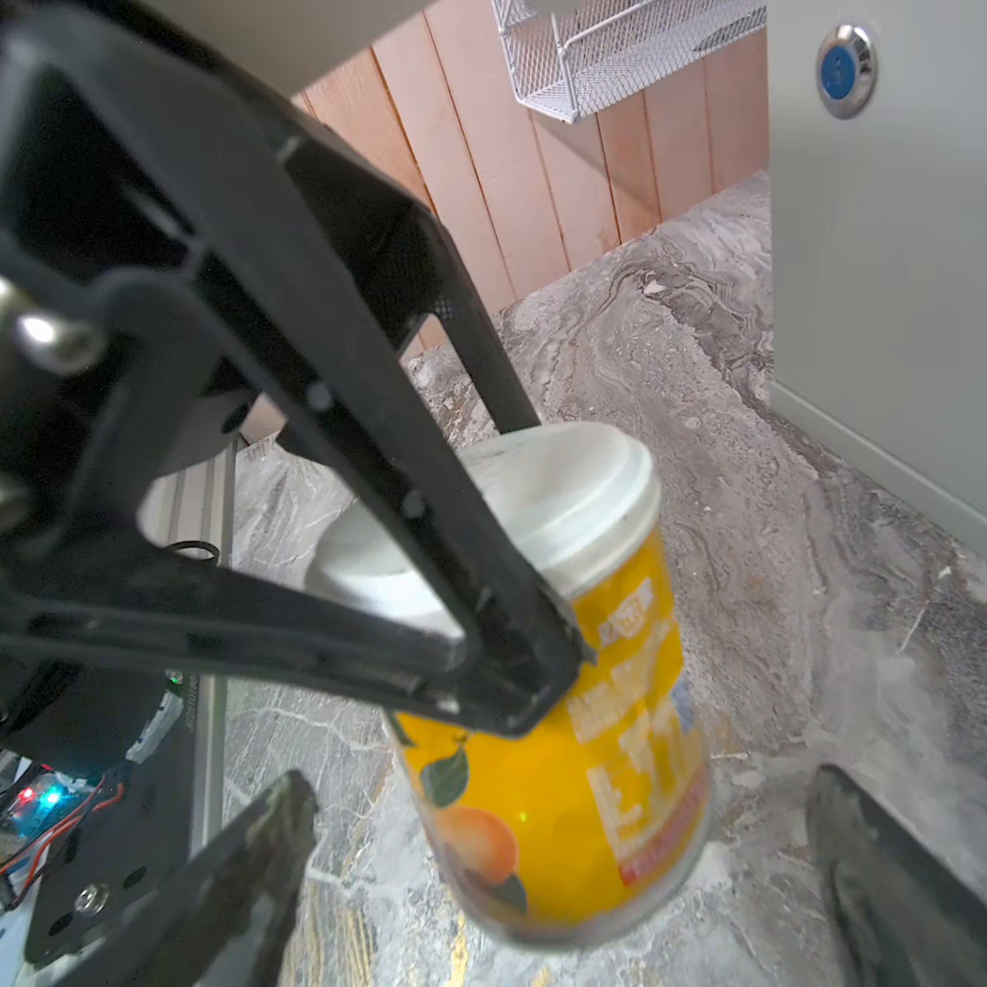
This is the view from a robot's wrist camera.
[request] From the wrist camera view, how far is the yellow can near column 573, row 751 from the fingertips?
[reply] 1.6 cm.
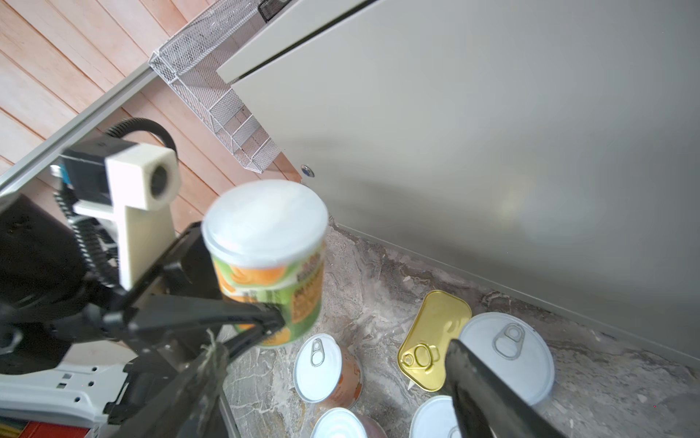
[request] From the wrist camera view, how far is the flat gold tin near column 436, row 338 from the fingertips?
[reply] 23.1 cm.
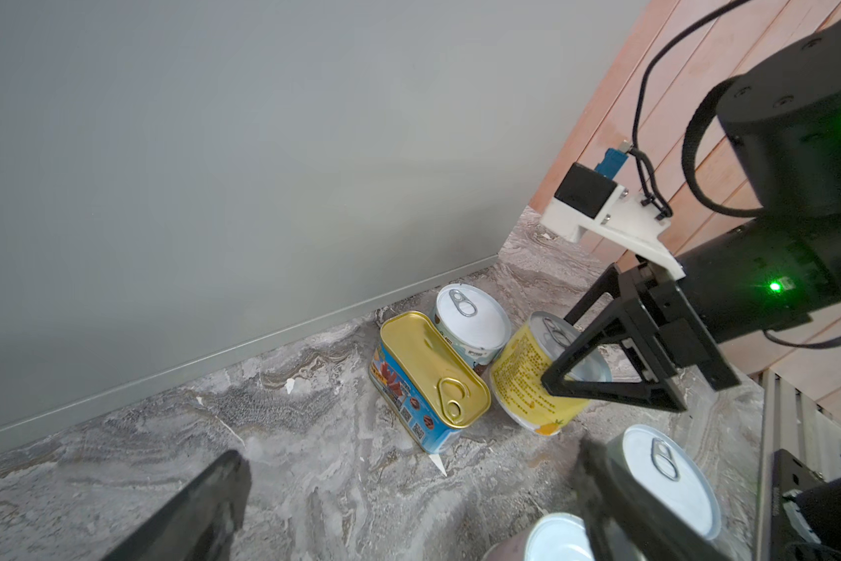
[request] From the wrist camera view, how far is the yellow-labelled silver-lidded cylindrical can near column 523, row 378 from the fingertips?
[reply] 18.9 cm.
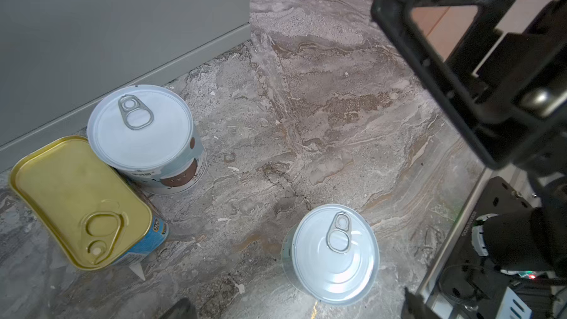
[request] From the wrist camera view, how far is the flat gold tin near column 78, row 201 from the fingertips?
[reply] 18.0 cm.
